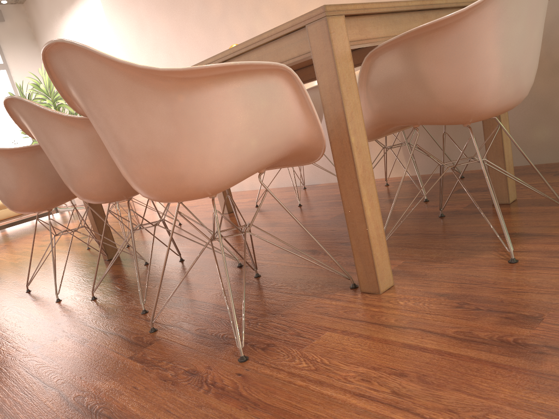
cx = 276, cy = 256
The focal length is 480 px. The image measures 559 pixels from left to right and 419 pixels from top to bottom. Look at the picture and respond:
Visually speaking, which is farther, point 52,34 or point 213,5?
point 52,34

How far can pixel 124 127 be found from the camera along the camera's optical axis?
1196mm

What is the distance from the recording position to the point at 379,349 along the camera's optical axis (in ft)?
3.74

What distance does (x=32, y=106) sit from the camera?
5.43 feet

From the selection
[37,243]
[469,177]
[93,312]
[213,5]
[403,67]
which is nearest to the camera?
[403,67]

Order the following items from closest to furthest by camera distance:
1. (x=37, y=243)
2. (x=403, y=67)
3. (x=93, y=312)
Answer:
(x=403, y=67) → (x=93, y=312) → (x=37, y=243)

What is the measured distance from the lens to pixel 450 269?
1502 mm

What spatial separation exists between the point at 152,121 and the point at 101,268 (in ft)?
5.88

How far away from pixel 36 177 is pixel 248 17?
7.56ft

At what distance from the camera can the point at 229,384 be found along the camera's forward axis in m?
1.15

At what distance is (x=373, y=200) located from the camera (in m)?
1.40

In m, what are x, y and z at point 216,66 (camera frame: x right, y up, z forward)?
(-0.13, 0.42, 1.05)

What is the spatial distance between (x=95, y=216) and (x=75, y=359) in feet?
4.95

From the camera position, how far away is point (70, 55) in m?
1.13

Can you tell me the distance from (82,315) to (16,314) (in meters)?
0.50

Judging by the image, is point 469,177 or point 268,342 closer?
point 268,342

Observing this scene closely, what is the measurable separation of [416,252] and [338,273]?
374 mm

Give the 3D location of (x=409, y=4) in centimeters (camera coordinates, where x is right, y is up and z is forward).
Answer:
(41, 77, 148)

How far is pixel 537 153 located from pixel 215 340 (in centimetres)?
214

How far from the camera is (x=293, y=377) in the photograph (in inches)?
43.8

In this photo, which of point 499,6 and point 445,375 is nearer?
point 445,375

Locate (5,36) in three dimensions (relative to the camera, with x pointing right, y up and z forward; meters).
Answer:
(-4.51, 3.67, 8.04)

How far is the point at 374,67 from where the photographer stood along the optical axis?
1.49m
